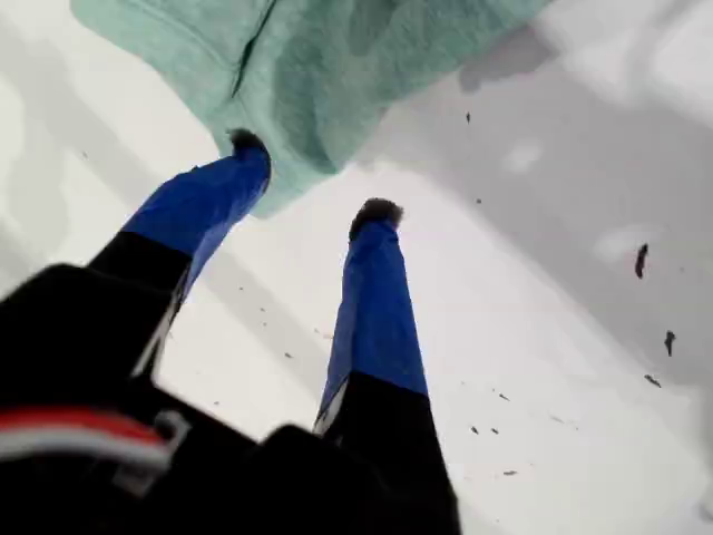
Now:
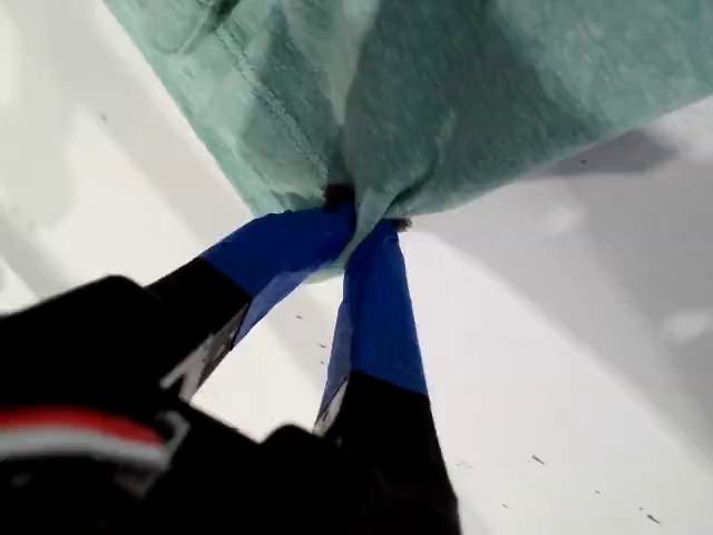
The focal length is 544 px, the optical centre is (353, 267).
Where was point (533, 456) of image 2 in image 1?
hidden
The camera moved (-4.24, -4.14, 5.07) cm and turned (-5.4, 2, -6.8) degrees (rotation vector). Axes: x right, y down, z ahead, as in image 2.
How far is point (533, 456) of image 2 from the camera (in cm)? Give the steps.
Match in image 1: hidden, so can't triangulate
Depth by eye ≈ 18.2 cm
